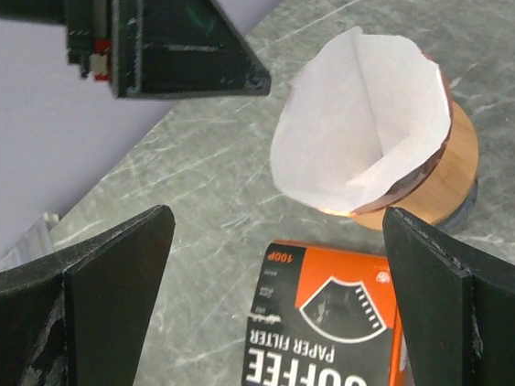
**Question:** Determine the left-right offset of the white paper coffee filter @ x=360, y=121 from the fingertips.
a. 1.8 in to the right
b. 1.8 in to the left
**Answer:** a

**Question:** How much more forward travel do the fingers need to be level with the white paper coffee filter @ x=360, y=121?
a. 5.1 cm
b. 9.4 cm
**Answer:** b

